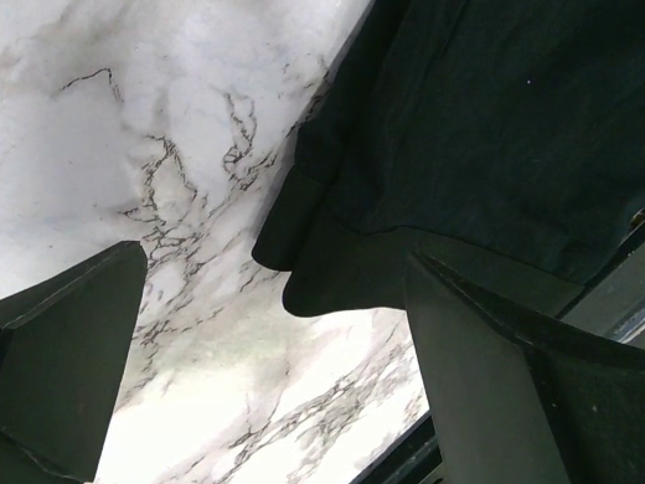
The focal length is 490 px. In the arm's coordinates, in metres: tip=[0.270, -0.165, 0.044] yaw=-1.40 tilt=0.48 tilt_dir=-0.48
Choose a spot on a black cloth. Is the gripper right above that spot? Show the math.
Black cloth: at (493, 134)
Going straight down, the gripper lands at: (241, 214)
Gap right in the image ~ 0.095 m
Gap up in the image ~ 0.024 m
Image right, in the arm's axes = (cos(yaw), sin(yaw)) = (cos(-1.40), sin(-1.40)) = (0.170, -0.985)
Image up, in the arm's axes = (-sin(yaw), cos(yaw)) = (0.985, 0.170)
Move = gap right * image right + gap up * image up = 0.095 * (0.170, -0.985) + 0.024 * (0.985, 0.170) = (0.040, -0.089) m
Goal = tip + move = (0.270, -0.165) + (0.040, -0.089) = (0.310, -0.254) m
Length of the move = sqrt(0.040**2 + (-0.089)**2) = 0.098 m
Lined up (within 0.02 m)? 0.098 >= 0.02, so no
